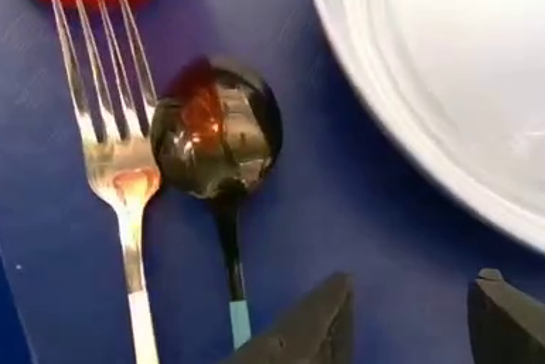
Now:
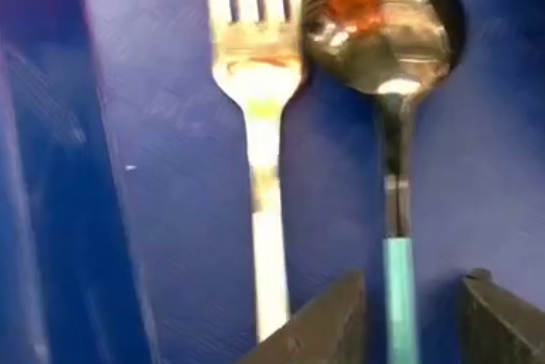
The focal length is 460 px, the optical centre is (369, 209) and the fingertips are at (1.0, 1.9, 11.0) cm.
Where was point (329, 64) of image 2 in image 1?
[179, 169]
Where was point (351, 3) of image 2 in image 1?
[198, 116]
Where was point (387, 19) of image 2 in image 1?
[229, 127]
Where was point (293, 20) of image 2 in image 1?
[149, 135]
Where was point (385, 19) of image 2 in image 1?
[227, 127]
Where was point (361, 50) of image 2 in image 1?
[205, 155]
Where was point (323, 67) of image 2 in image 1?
[175, 171]
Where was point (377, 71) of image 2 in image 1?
[217, 173]
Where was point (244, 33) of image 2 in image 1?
[109, 148]
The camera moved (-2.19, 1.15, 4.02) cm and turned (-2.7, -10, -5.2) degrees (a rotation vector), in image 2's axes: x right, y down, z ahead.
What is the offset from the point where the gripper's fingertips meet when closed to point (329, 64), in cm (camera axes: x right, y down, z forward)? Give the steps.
Same point in image 1: (179, 169)
Lens distortion: small
Without the rotation = (179, 169) rotated by (2.7, 10, 5.2) degrees = (272, 137)
Disparity in y = 137 - 64 = 73 px
Pixels from centre = 137 - 209 = -72 px
Depth = (focal length * move down - pixels from centre * move ahead) / disparity = (460 * 1.15 - (-72) * 4.02) / 73 = (529 - (-289.44)) / 73 = 818.44 / 73 = 11.2 cm
Right of the camera = (x - centre x) * depth / focal length = (329 - 369) * 11.2 / 460 = -1.0 cm
Down from the camera = (y - centre y) * depth / focal length = (64 - 209) * 11.2 / 460 = -3.5 cm
From the fingertips = (right, down, depth) - fingertips = (-1.0, -3.5, 11.2) - (1.0, 1.9, 11.0) = (-2.0, -5.4, 0.2) cm
Would the fingertips close on that exact spot? no
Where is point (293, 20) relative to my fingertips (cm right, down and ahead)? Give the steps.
Same point in image 1: (149, 135)
Lens distortion: small
Without the rotation = (149, 135) rotated by (2.7, 10, 5.2) degrees = (247, 103)
Disparity in y = 103 - 20 = 83 px
Pixels from centre = 103 - 209 = -106 px
Depth = (focal length * move down - pixels from centre * move ahead) / disparity = (460 * 1.15 - (-106) * 4.02) / 83 = (529 - (-426.12)) / 83 = 955.12 / 83 = 11.5 cm
Right of the camera = (x - centre x) * depth / focal length = (293 - 369) * 11.5 / 460 = -1.9 cm
Down from the camera = (y - centre y) * depth / focal length = (20 - 209) * 11.5 / 460 = -4.7 cm
From the fingertips = (right, down, depth) - fingertips = (-1.9, -4.7, 11.5) - (1.0, 1.9, 11.0) = (-2.9, -6.6, 0.5) cm
Would the fingertips close on that exact spot? no
